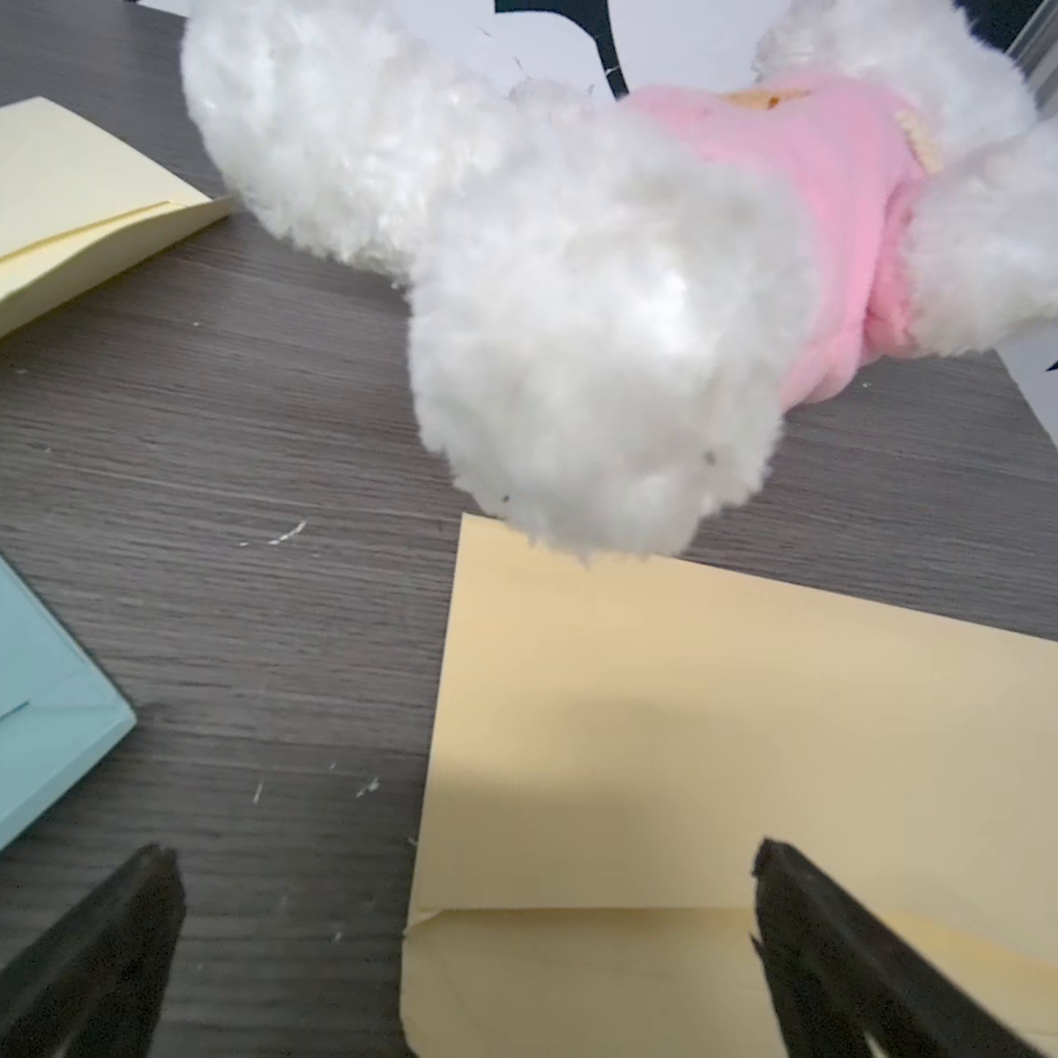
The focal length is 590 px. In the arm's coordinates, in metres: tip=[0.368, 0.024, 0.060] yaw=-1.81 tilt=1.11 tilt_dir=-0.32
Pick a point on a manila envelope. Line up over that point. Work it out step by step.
Manila envelope: pixel (763, 733)
Going straight down, the gripper lands at: (451, 907)
Offset right in the image ≈ 0.084 m
Offset up in the image ≈ 0.040 m
Image right, in the arm's axes = (cos(yaw), sin(yaw)) = (cos(-1.81), sin(-1.81)) = (-0.237, -0.972)
Image up, in the arm's axes = (-sin(yaw), cos(yaw)) = (0.972, -0.237)
Move = offset right · image right + offset up · image up = 0.084 · (-0.237, -0.972) + 0.040 · (0.972, -0.237) = (0.019, -0.091) m
New position = tip + move = (0.368, 0.024) + (0.019, -0.091) = (0.387, -0.067) m
Length of the move = √(0.019² + (-0.091)²) = 0.093 m
Lined up before the move (within 0.02 m)? 0.093 ≥ 0.02, so no
